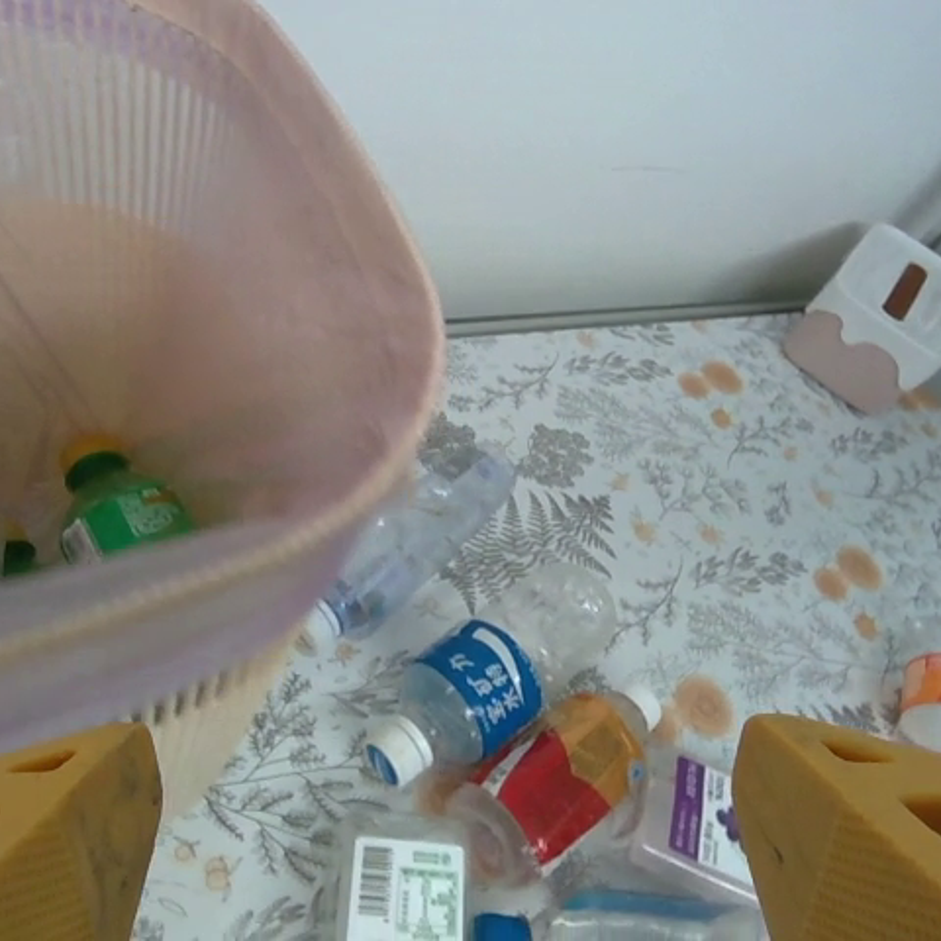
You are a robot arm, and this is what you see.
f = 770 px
If I tell someone standing where the camera is to look left of the blue-labelled bottle seen at (x=481, y=685) to find the green bottle seen at (x=122, y=508), is that correct advice?
Options: no | yes
Answer:
yes
Looking from the camera, on which side of the green bottle seen at (x=122, y=508) would you fail to find the blue-labelled bottle seen at (x=481, y=685), left or right?
Options: left | right
Answer:
left
